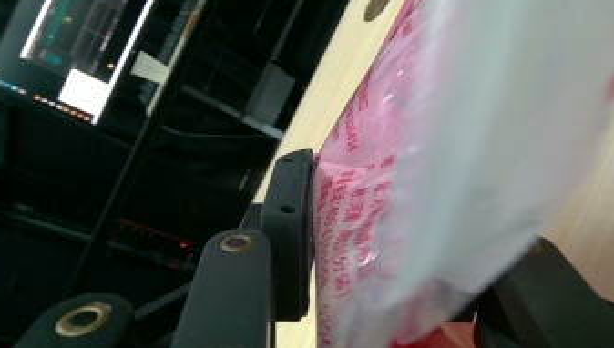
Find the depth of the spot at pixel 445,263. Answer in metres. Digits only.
0.063
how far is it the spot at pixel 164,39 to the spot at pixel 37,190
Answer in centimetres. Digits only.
90.3
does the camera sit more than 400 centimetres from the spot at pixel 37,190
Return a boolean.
False
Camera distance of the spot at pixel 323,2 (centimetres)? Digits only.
129.3
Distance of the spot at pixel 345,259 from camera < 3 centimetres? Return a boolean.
False
